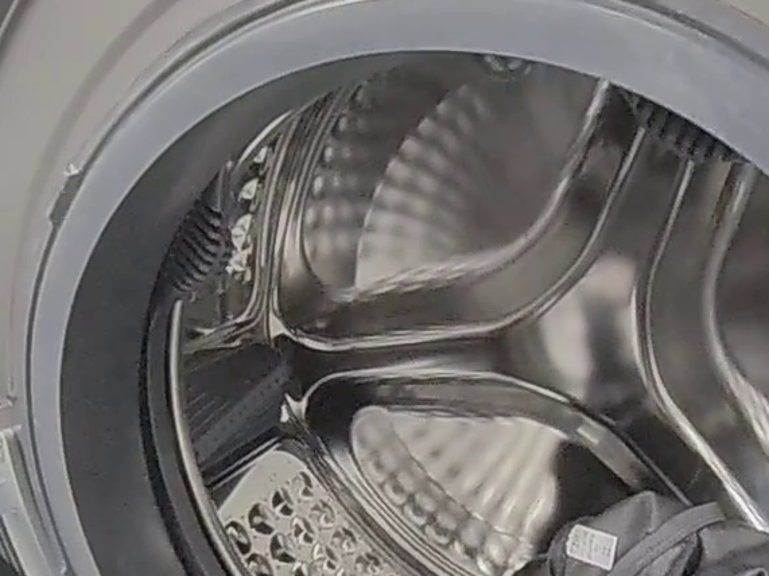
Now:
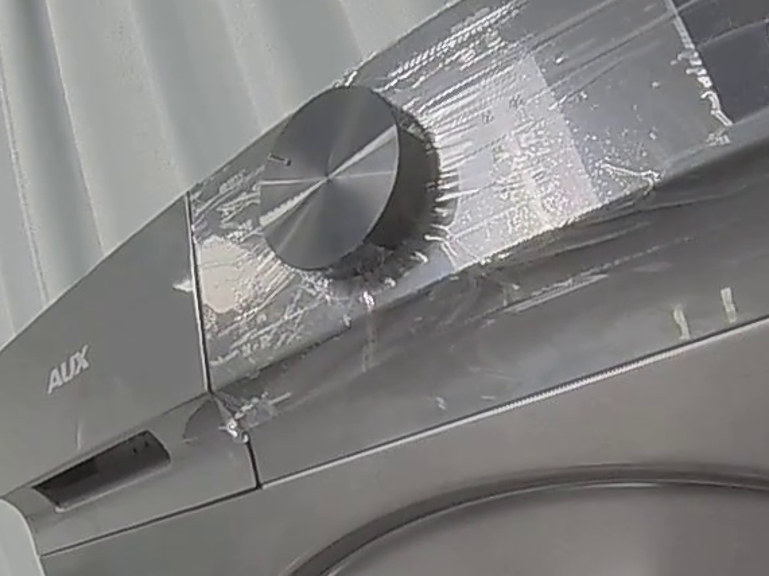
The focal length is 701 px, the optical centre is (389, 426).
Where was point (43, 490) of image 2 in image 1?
out of view
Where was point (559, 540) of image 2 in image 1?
out of view
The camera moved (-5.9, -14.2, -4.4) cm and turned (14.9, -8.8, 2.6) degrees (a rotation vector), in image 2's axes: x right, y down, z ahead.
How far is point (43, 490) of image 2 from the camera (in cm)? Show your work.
Match in image 1: out of view, so can't triangulate
Depth: about 36.0 cm
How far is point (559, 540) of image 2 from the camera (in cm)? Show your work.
Match in image 1: out of view, so can't triangulate
Depth: about 21.1 cm
